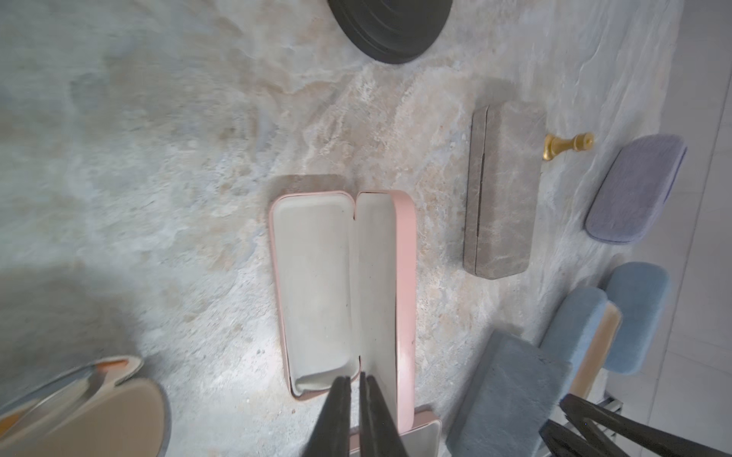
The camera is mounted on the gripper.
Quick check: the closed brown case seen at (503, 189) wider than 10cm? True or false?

false

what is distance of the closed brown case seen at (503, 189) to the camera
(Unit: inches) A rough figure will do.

Its depth is about 10in.

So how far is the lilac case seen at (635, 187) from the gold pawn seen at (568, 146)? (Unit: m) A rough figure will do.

0.14m

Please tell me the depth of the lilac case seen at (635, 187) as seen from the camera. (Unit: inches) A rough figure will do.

13in, roughly.

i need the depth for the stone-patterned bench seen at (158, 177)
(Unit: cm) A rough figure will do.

Its depth is about 16cm.

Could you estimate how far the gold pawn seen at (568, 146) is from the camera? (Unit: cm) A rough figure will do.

Estimated at 28cm.

